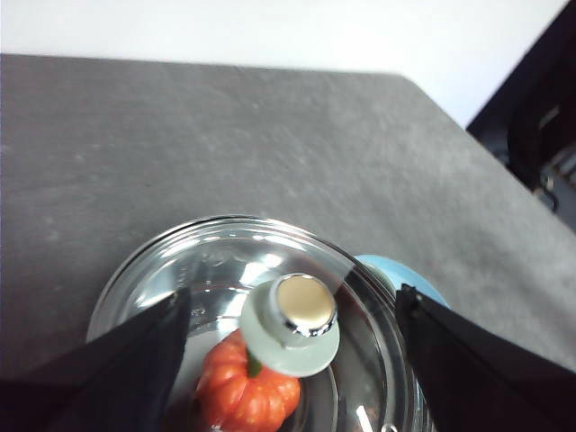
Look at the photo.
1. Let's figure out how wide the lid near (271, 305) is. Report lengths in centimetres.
Looks like 6.0 cm.
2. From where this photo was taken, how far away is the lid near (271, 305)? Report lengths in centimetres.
That's 24.7 cm.
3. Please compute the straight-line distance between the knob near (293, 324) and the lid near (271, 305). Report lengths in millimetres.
The distance is about 18 mm.
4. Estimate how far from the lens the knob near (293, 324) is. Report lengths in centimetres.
The depth is 24.1 cm.
